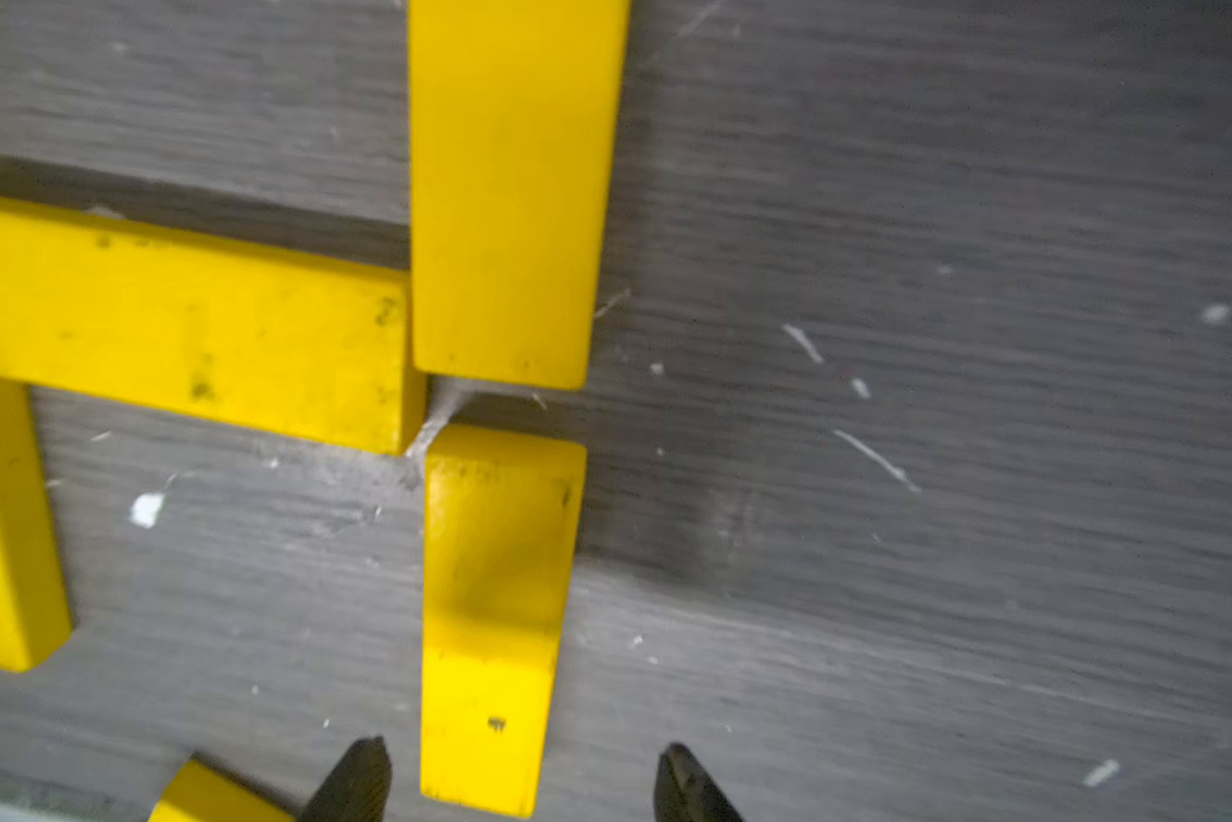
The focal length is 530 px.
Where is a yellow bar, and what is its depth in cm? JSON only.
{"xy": [518, 54], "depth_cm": 6.9}
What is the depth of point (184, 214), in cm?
9.6
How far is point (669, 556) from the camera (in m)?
0.109
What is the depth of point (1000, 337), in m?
0.085
